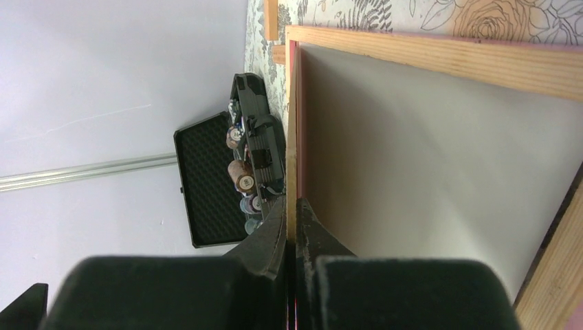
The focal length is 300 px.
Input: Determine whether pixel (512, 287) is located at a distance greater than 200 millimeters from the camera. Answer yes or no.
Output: no
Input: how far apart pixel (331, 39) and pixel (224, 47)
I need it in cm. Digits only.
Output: 46.8
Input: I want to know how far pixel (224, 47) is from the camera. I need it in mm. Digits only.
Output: 658
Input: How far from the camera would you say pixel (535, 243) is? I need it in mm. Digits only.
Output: 131
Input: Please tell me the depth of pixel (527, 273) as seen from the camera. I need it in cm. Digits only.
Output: 13.6
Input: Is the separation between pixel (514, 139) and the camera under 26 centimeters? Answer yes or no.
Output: yes
